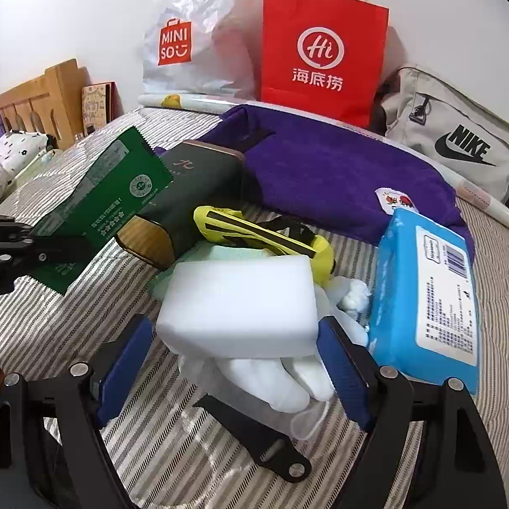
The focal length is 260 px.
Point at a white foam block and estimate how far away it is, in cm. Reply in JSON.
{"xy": [253, 308], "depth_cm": 12.1}
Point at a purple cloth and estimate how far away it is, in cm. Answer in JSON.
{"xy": [320, 172], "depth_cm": 31.8}
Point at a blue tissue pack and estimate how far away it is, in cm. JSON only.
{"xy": [424, 308], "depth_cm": 13.2}
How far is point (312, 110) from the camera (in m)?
0.431
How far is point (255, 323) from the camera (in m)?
0.116
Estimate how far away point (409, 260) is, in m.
0.159
